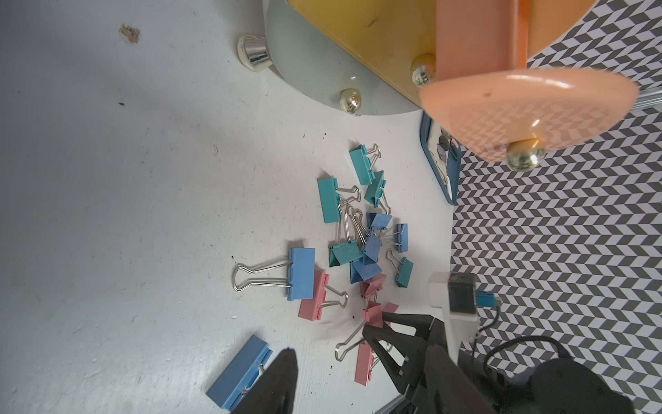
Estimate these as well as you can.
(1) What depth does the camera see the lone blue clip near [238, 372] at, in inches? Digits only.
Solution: 7.6
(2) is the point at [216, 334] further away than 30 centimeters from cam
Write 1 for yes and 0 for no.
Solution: 0
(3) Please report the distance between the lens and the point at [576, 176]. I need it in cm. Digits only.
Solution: 66.6
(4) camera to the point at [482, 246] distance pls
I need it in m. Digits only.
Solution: 0.781
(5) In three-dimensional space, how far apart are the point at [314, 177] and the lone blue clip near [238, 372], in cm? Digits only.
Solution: 19.6
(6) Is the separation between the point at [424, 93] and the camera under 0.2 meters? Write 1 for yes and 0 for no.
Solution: 1
